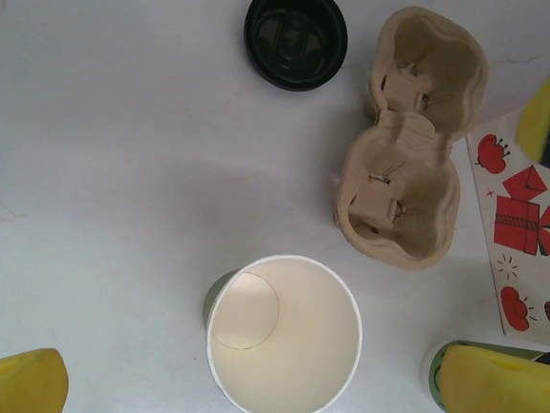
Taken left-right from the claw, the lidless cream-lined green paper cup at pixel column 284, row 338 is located 2.6 cm to the right.
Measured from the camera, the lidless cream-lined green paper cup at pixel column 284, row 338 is 28.4 cm away.
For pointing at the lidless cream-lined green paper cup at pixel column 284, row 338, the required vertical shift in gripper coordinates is down.
